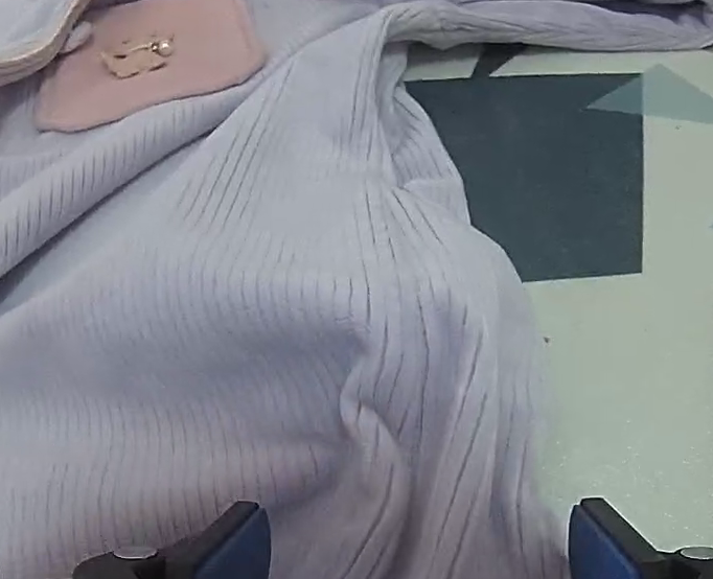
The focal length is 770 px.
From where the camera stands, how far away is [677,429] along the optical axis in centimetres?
22.3

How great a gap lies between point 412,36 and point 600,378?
0.197m

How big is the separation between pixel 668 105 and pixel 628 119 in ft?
0.090

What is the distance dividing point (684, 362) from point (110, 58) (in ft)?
0.927

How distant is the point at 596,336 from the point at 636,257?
4.5 centimetres

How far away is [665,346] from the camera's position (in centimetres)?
24.7

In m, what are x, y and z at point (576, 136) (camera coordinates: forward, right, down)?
(0.337, 0.098, -0.069)

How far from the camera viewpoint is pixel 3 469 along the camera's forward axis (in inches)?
6.81

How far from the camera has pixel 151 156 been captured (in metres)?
0.278

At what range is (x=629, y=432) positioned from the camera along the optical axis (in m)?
0.225

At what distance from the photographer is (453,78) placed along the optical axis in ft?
1.225

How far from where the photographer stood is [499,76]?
14.72 inches

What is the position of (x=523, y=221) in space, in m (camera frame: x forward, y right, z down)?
(0.297, 0.064, -0.027)

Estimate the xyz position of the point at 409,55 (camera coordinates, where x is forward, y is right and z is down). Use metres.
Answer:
(0.392, 0.026, -0.121)

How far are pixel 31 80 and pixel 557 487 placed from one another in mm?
293

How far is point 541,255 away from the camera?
0.927ft

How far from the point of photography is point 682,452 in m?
0.218

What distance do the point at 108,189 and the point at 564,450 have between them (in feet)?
0.577
